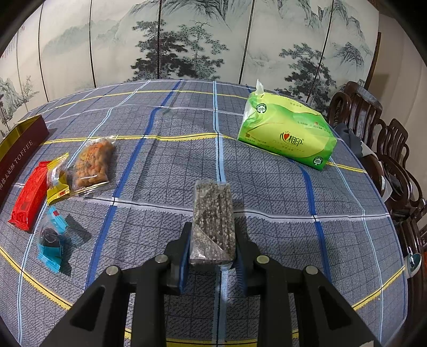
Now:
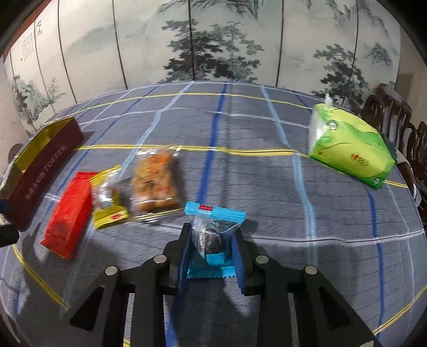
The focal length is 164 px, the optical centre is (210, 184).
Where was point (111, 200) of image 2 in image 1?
[58, 179]
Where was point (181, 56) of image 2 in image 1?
[147, 56]
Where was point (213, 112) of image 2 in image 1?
[156, 107]
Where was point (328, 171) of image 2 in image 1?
[255, 151]
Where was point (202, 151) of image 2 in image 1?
[135, 139]
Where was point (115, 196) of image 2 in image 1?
[62, 176]
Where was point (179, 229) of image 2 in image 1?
[105, 200]
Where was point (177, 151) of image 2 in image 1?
[115, 140]
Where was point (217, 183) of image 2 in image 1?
[141, 163]
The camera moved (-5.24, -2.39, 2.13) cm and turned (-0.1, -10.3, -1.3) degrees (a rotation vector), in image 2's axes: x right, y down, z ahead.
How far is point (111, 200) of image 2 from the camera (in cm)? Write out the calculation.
Match in image 1: (58, 179)
Lens distortion: too large to triangulate
Estimated depth ≈ 12.7 cm
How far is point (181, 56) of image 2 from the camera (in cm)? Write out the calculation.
Match in image 1: (147, 56)
Lens distortion: too large to triangulate
Estimated depth ≈ 68.7 cm
